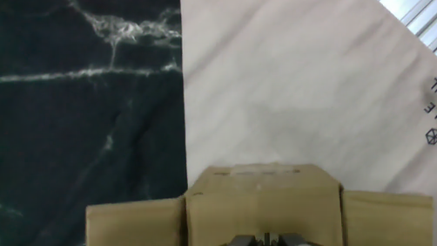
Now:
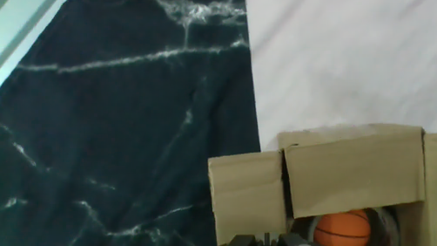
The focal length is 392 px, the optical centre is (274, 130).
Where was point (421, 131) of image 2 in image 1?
[339, 187]
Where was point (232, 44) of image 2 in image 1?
[164, 68]
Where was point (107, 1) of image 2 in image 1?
[29, 11]
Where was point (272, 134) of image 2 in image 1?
[201, 167]
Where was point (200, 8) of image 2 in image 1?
[131, 26]
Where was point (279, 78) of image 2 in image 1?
[213, 107]
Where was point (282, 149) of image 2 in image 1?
[184, 198]
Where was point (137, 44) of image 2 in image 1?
[58, 60]
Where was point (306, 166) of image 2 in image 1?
[208, 218]
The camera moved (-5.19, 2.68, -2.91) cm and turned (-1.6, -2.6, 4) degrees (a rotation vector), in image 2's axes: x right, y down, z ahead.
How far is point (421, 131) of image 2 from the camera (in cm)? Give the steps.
Match in image 1: (339, 187)
Lens distortion: small
With the camera's turn undone = (339, 187) rotated by (1.6, 2.6, -4) degrees = (361, 171)
Parallax in x = 361 - 421 = -60 px
Pixels from centre = 361 - 274 = 87 px
Depth = (focal length · move right - pixels from centre · move ahead) / parallax = (392 · (-5.19) - 87 · (-2.91)) / (-60) = (-2034.48 - (-253.17)) / (-60) = -1781.31 / (-60) = 29.7 cm
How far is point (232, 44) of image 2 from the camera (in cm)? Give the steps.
Match in image 1: (164, 68)
Lens distortion: small
With the camera's turn undone = (164, 68) rotated by (1.6, 2.6, -4) degrees = (178, 65)
Parallax in x = 178 - 232 = -54 px
Pixels from centre = 178 - 274 = -96 px
Depth = (focal length · move right - pixels from centre · move ahead) / parallax = (392 · (-5.19) - (-96) · (-2.91)) / (-54) = (-2034.48 - 279.36) / (-54) = -2313.84 / (-54) = 42.8 cm
